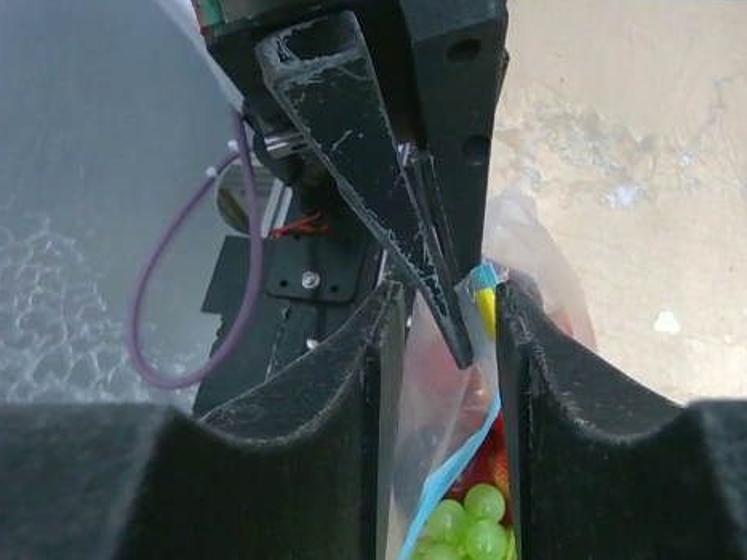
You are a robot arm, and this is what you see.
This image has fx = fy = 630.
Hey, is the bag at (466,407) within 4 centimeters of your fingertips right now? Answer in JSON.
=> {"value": false}
